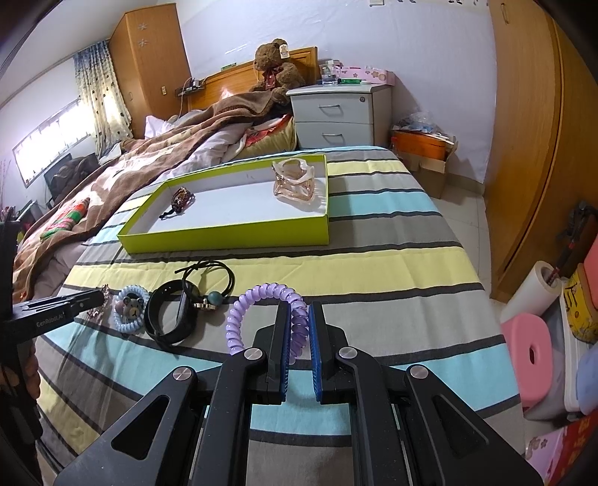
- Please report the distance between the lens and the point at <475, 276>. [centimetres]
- 16 cm
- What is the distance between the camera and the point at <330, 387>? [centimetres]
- 6 cm
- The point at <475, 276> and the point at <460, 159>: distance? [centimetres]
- 130 cm
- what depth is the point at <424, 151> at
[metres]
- 0.94 m
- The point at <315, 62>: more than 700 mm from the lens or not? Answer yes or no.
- yes
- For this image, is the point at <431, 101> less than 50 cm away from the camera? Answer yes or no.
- no
